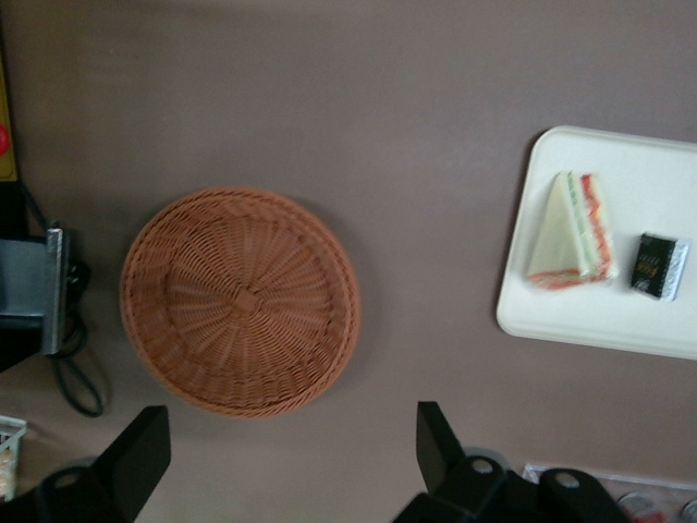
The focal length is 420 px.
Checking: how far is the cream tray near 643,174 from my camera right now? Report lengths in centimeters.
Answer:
51.5
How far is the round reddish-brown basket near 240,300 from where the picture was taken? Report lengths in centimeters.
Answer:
55.2
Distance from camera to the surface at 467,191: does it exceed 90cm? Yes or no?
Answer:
no
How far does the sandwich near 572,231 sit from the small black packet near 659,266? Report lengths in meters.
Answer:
0.105
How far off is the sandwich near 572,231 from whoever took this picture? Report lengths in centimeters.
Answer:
52.0
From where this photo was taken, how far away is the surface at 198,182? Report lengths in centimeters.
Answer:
52.8
